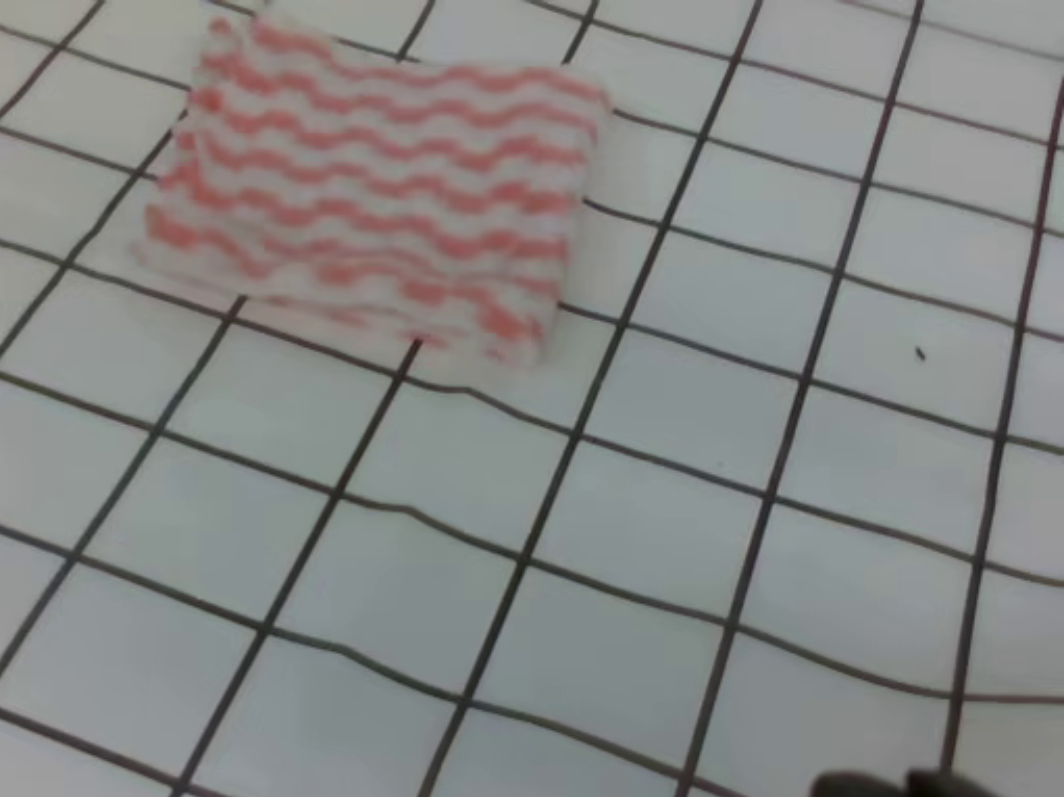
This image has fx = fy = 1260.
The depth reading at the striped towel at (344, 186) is 33.8 centimetres.
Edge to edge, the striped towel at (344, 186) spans 11.2 centimetres.
